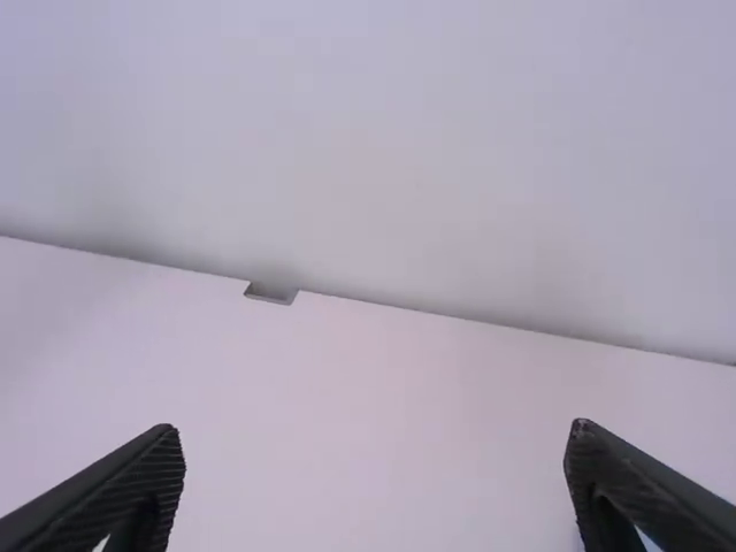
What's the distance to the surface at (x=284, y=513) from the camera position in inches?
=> Depth: 14.5 in.
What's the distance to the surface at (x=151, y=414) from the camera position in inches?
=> Depth: 17.1 in.
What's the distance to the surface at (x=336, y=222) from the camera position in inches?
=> Depth: 21.1 in.
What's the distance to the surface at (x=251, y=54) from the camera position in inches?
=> Depth: 17.3 in.
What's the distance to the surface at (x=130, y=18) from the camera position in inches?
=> Depth: 17.4 in.
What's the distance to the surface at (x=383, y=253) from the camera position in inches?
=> Depth: 21.7 in.
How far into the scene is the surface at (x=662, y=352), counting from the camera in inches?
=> I'd say 21.6 in.
